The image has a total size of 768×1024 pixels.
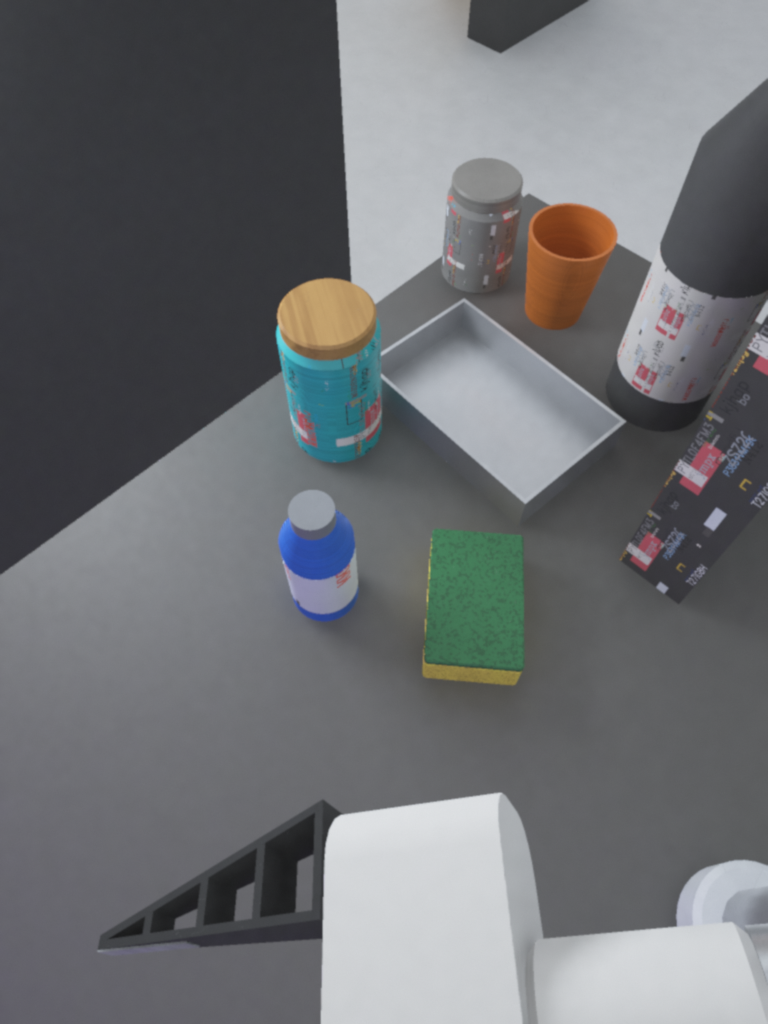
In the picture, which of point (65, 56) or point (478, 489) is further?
point (65, 56)

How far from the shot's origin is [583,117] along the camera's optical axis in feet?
6.882

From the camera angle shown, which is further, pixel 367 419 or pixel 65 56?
pixel 65 56

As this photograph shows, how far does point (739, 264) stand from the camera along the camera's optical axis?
0.487 metres

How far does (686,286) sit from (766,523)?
211 millimetres

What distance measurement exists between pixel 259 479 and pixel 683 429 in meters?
0.376

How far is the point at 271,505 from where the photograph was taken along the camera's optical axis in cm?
60.7

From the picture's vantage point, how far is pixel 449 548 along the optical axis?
0.543m

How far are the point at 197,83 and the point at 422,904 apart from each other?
84.9cm

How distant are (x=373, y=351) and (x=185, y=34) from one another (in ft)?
1.557

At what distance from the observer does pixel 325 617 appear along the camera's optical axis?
547 mm

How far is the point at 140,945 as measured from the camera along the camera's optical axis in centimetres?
25.5

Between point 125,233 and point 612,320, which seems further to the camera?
point 125,233

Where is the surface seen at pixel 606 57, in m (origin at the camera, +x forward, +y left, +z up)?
(2.261, -0.693, 1.416)

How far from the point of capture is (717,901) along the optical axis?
426 millimetres

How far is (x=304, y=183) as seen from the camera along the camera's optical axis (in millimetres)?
1001

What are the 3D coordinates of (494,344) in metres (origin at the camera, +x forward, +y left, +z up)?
(0.681, -0.104, 0.157)
